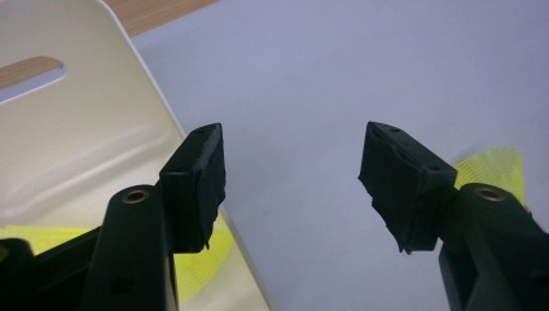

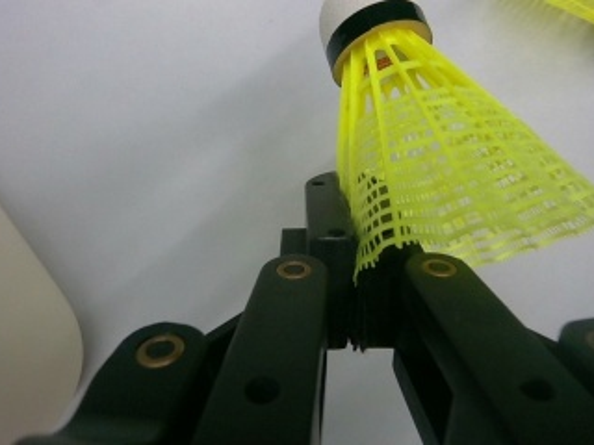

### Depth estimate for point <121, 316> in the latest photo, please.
Approximately 5.8 inches.

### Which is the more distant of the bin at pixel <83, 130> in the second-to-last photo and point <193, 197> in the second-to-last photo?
The bin at pixel <83, 130> in the second-to-last photo.

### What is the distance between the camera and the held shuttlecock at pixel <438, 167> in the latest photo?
Approximately 3.3 inches.

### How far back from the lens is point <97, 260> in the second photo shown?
Approximately 5.9 inches.

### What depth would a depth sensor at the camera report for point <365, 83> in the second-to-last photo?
Approximately 12.7 inches.

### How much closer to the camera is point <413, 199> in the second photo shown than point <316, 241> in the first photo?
6.9 inches.

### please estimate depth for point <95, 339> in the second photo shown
Approximately 5.7 inches.

